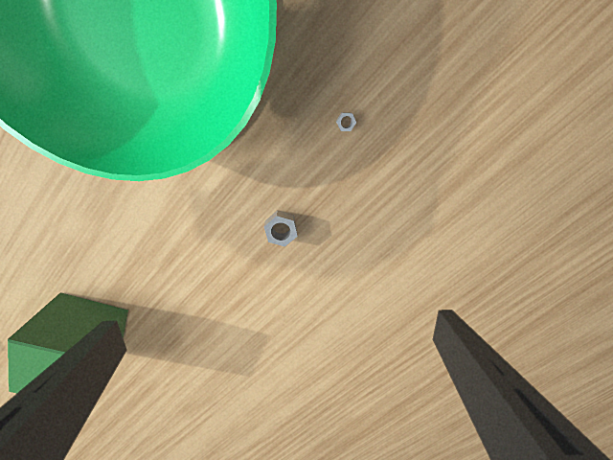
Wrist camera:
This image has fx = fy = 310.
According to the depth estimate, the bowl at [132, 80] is sixteen centimetres from the camera.
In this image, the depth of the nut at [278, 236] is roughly twenty centimetres.
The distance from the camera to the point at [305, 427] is thirty centimetres.
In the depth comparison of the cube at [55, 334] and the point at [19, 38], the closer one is the point at [19, 38].
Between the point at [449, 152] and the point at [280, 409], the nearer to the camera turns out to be the point at [449, 152].
